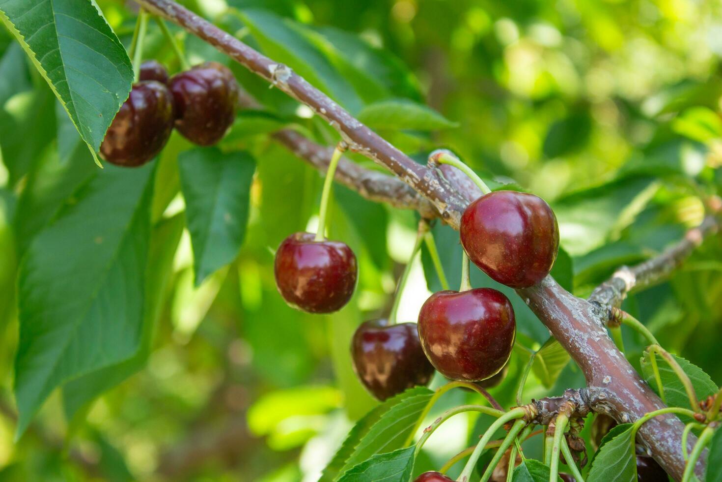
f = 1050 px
- Depth to the cherry at 511,237, please.
- 0.244 m.
- Edge to edge, how wide is the green leaf at 82,286?
- 0.042 m.
- Could you tell me whether the cherry at 511,237 would fit into a gap 0.01 m wide?
- No.
- Give me a length estimate for the cherry stem at 407,272.
- 0.033 m.
- Find the depth of the cherry stem at 407,272.
- 0.311 m.
